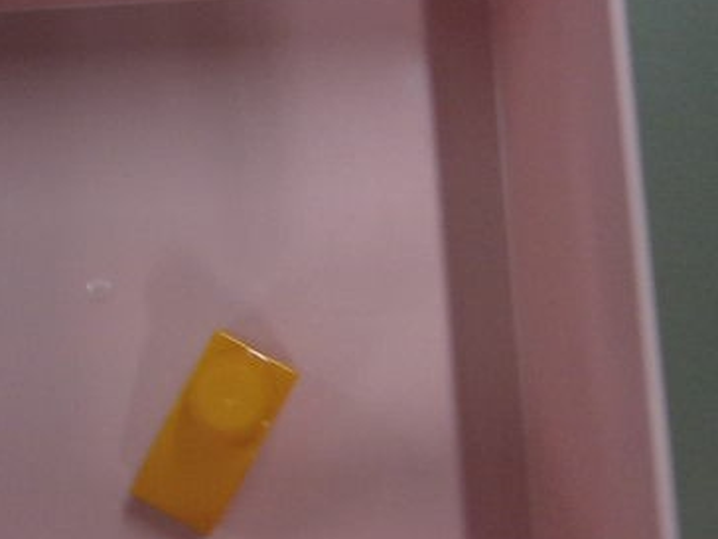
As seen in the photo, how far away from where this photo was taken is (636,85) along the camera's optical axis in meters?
0.35

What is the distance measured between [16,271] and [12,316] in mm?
17

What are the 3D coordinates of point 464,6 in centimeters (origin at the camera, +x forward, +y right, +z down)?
(34.7, 4.0, -10.0)

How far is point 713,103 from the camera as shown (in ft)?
1.15

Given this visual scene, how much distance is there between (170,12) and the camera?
0.34 meters

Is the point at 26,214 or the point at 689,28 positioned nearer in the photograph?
the point at 26,214

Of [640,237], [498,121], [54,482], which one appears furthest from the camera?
[498,121]

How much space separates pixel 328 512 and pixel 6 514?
0.11 m

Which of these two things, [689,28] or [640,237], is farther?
[689,28]

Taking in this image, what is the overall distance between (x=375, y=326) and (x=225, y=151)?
0.280 ft

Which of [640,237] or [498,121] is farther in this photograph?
[498,121]

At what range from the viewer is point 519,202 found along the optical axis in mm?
331

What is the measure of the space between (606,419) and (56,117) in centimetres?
21.8

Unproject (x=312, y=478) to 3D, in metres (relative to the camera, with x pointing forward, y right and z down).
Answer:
(0.327, -0.017, 0.074)

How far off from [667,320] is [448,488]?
0.10 m

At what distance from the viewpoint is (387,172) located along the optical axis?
0.34 m

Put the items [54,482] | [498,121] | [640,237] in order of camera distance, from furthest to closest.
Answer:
1. [498,121]
2. [54,482]
3. [640,237]

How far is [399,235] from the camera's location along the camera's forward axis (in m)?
0.34

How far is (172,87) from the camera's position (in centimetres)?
33.6

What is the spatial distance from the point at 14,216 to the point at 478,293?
17.3 centimetres

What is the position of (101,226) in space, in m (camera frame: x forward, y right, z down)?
(0.329, -0.095, -0.016)

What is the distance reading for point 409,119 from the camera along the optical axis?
0.34m

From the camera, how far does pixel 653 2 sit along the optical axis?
0.35 m
